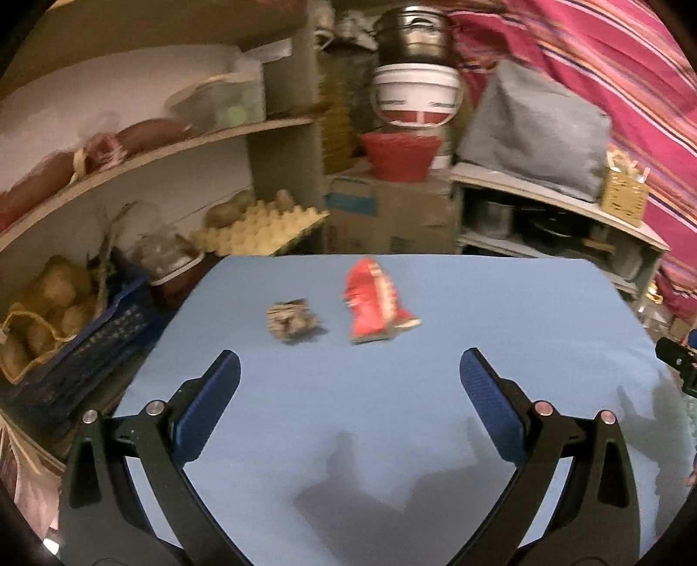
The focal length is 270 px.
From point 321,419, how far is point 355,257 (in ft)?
0.844

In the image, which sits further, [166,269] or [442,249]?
[442,249]

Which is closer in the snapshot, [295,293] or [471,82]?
[295,293]

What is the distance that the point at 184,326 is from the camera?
1.007 feet

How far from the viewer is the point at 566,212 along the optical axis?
2.123ft

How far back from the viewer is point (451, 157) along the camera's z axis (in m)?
0.839

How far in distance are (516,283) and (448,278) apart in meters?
0.110

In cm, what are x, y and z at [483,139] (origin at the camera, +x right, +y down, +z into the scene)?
(44.1, -44.8, 71.9)

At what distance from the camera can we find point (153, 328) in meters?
0.364

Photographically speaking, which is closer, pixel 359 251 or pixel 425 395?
pixel 425 395

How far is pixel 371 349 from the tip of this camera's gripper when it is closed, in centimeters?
14.8

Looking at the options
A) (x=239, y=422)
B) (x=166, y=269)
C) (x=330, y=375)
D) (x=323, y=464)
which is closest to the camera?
(x=323, y=464)

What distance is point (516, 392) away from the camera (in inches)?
2.81

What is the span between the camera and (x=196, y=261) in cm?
44.5

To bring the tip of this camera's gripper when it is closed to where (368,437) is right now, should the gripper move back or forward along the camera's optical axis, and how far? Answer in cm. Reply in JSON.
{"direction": "forward", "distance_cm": 6.2}

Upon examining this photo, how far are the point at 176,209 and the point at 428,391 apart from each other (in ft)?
2.254

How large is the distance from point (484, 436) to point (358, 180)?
635 mm

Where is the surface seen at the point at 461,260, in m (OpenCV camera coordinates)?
(0.177, -0.026, 0.394)

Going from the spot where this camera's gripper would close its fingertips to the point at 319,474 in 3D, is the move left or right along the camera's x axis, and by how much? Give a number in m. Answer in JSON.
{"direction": "left", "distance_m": 0.022}

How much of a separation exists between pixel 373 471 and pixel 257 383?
13.8 centimetres

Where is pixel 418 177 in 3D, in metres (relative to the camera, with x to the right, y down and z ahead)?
(0.191, -0.271, 0.684)

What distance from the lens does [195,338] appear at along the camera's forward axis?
29.0 centimetres

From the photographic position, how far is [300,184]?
0.721 meters

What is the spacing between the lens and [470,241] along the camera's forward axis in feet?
2.468

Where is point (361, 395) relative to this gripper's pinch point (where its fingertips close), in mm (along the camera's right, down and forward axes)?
(12, 73, 97)

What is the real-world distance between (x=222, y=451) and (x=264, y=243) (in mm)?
475

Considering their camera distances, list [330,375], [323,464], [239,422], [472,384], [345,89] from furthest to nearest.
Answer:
[345,89], [330,375], [239,422], [323,464], [472,384]
